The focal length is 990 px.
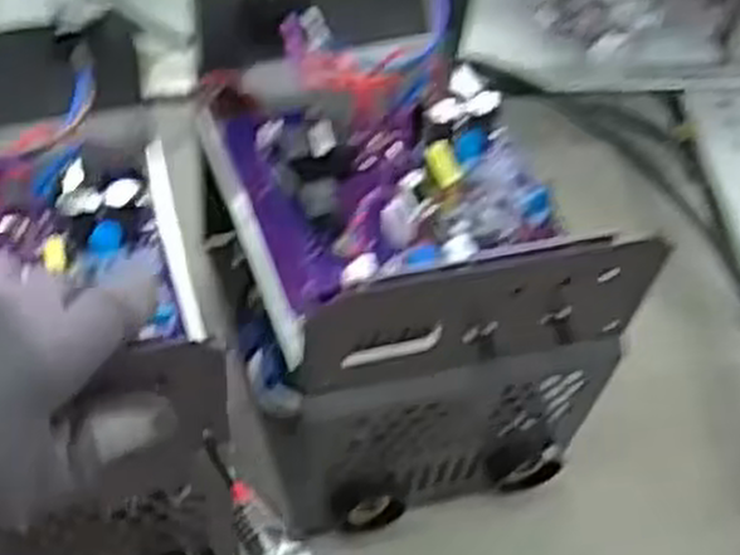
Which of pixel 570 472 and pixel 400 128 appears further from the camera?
pixel 570 472

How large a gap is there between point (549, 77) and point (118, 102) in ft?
1.373

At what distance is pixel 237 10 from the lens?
50.3 centimetres

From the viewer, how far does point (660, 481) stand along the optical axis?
1.813 feet

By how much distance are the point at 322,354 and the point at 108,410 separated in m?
0.103

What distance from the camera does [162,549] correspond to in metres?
0.445

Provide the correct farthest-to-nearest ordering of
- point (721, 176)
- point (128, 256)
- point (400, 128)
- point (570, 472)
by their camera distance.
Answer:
point (721, 176), point (570, 472), point (400, 128), point (128, 256)

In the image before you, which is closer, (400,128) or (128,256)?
(128,256)

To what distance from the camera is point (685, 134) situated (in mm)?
763

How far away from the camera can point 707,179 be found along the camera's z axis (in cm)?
73.2

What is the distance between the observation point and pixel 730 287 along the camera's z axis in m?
0.647

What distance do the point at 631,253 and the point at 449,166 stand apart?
0.098 m

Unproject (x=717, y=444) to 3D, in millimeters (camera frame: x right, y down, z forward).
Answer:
(195, 97, 584)

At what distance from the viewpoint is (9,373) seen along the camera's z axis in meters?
0.301

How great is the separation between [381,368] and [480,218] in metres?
0.096

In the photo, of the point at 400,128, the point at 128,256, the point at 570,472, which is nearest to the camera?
the point at 128,256

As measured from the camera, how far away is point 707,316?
63.0cm

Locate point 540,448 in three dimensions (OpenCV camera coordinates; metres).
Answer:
(0.086, 0.089, 0.516)

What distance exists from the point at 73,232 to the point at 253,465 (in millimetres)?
178

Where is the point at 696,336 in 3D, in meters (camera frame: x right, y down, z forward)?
(0.193, 0.037, 0.619)

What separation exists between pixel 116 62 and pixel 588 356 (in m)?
0.261

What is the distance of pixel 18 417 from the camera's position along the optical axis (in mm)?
305
